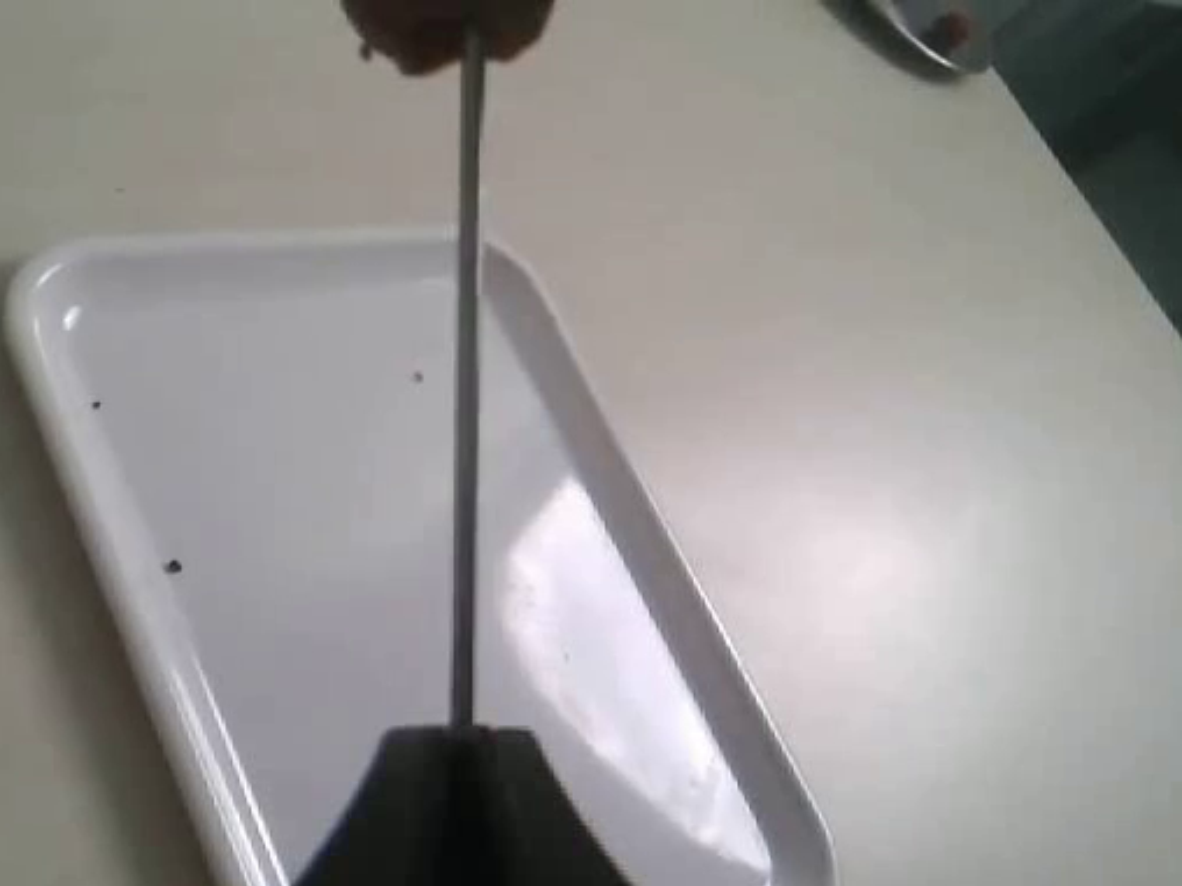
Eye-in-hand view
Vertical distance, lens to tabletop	26 cm
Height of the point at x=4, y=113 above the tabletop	0 cm
